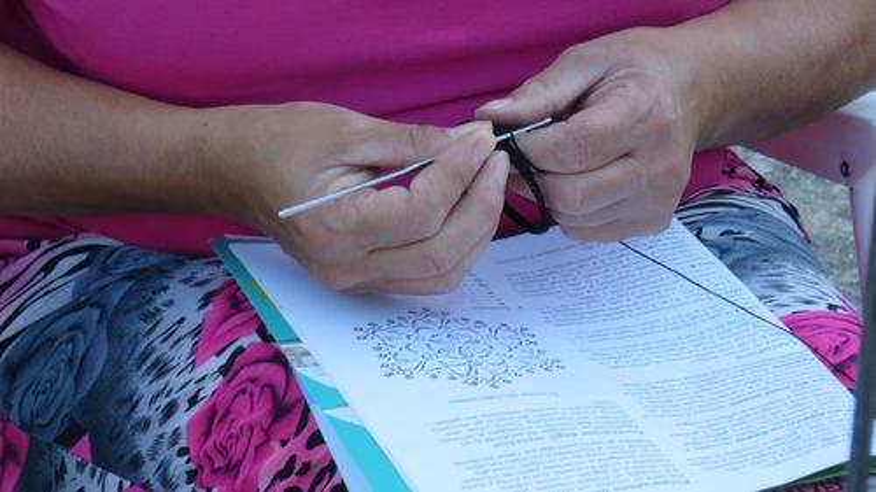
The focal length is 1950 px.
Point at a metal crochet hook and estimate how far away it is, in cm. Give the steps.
Location: (393, 174)
Edge pixels: (277, 212), (551, 118)
Span in pixels = √((551 − 277)² + (212 − 118)²) = 290 px
Actual span ≈ 12.3 cm
Distance from the camera = focal length × actual span / span in pixels = 1950 × 12.3 / 290 = 82.7 cm
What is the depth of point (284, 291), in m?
0.875
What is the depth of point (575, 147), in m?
0.858
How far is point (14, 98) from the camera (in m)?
0.918
